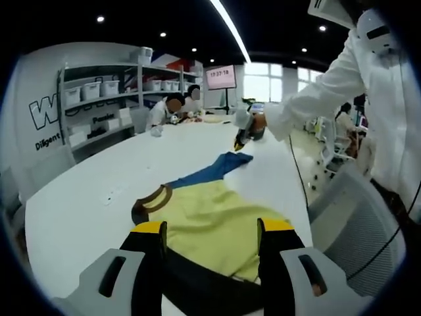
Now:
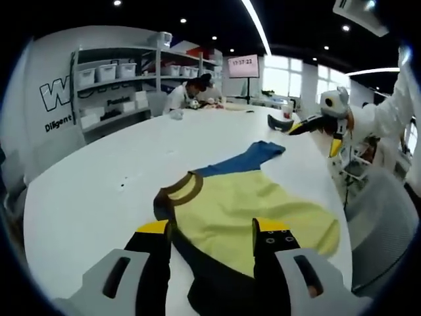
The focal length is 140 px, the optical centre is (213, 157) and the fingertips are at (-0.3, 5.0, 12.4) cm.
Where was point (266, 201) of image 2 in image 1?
[220, 207]
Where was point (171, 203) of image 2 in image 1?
[145, 211]
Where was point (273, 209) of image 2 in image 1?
[225, 212]
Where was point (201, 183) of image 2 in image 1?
[170, 194]
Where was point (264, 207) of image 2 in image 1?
[217, 211]
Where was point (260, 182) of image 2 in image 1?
[219, 190]
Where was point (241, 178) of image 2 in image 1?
[204, 187]
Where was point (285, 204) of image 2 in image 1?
[236, 208]
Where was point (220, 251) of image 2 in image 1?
[185, 250]
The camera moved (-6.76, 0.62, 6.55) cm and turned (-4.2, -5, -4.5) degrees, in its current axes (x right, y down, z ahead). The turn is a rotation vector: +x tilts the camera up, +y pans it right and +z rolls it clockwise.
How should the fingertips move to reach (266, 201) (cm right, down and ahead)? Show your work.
In image 1: (220, 207)
Lens distortion: too large to triangulate
Depth: about 25.2 cm
Right of the camera: about 10.3 cm
Down from the camera: about 8.7 cm
From the fingertips = (right, down, depth) - fingertips = (10.3, 8.7, 25.2) - (-0.3, 5.0, 12.4) = (10.6, 3.7, 12.8) cm
Would closing now pinch that exact spot? no
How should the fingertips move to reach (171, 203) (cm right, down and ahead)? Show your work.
In image 1: (145, 211)
Lens distortion: too large to triangulate
Depth: about 27.1 cm
Right of the camera: about -8.8 cm
Down from the camera: about 9.6 cm
From the fingertips = (right, down, depth) - fingertips = (-8.8, 9.6, 27.1) - (-0.3, 5.0, 12.4) = (-8.5, 4.6, 14.7) cm
Would closing now pinch that exact spot? no
